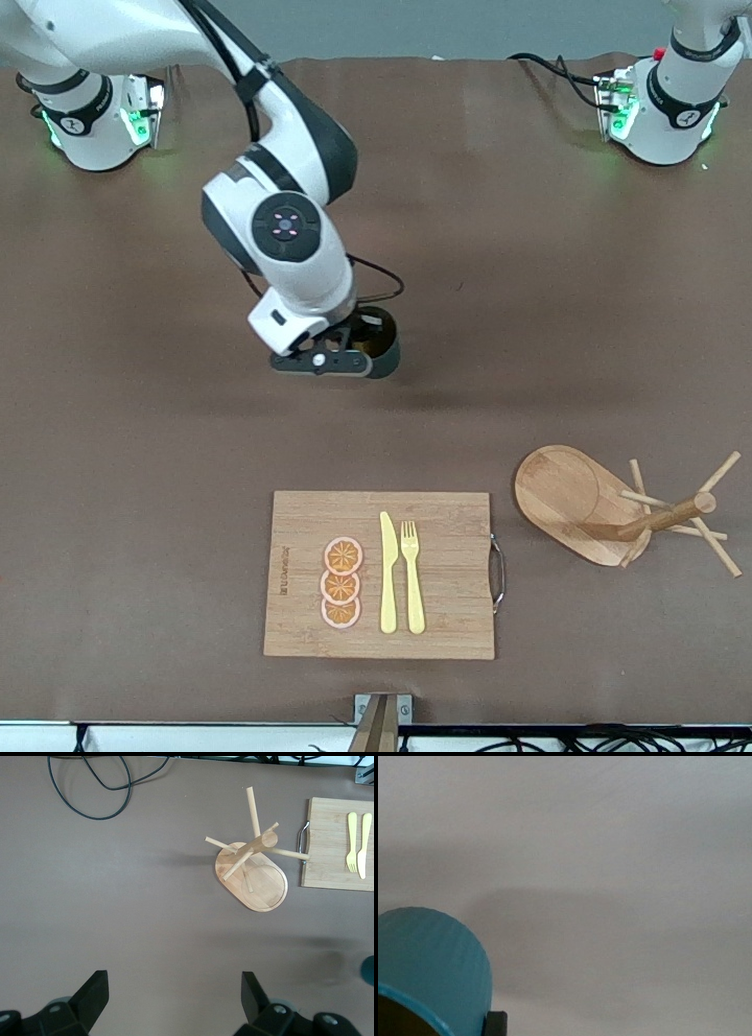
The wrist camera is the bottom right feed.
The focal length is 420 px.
what is distance of the cup at [406, 973] to the camera
12.3 centimetres
Need depth of the surface at [470, 804] from the camera.
25.8 centimetres
I want to know how far the surface at [743, 862] is from the camera.
27.4 centimetres
does the surface at [506, 848] exceed 60 centimetres in distance from the camera
no
Taking depth into account, what's the distance between the surface at [470, 804] and the cup at [406, 973]?
15.8 centimetres
Along the viewing direction, how far away is the surface at [738, 801]?
26.5 centimetres
I want to know how far the surface at [583, 966] is from the camera.
28.7 centimetres
How far is the surface at [381, 803] from where the picture was taken?
25.5 centimetres
